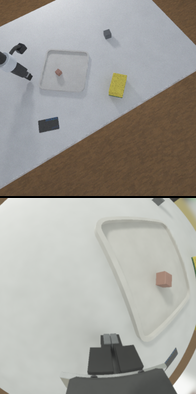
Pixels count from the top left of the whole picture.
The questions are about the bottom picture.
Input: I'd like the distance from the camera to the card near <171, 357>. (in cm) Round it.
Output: 17
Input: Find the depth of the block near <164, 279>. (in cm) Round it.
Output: 12
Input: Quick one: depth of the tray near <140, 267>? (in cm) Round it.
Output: 13
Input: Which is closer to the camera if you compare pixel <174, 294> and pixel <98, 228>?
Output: pixel <98, 228>
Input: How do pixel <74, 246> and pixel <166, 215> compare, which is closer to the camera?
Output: pixel <74, 246>
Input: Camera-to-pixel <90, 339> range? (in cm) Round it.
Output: 12
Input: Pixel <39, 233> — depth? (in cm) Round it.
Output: 10
